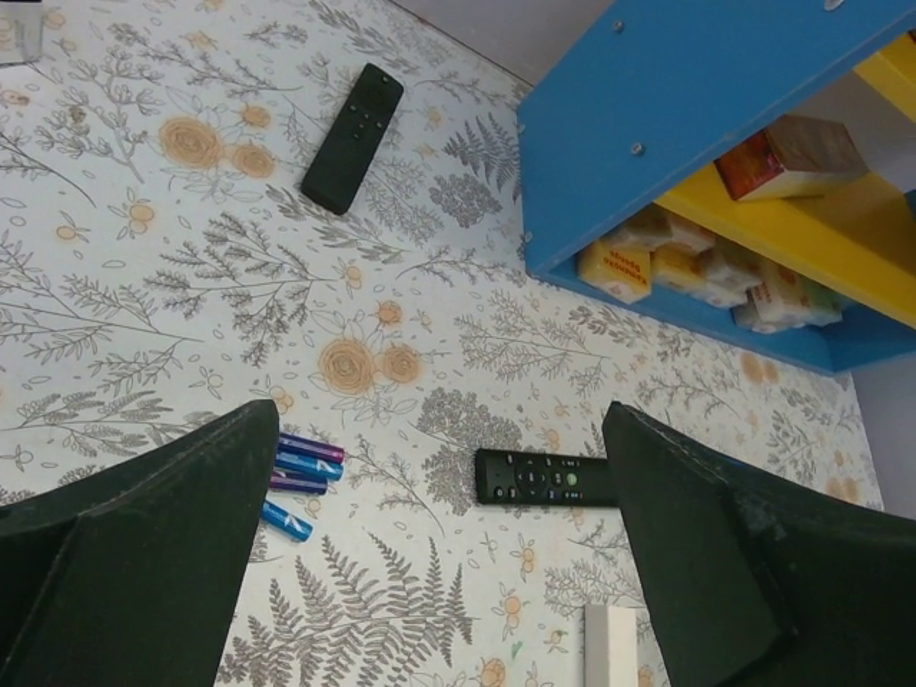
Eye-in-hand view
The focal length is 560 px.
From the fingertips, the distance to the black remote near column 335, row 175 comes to 12.2 inches.
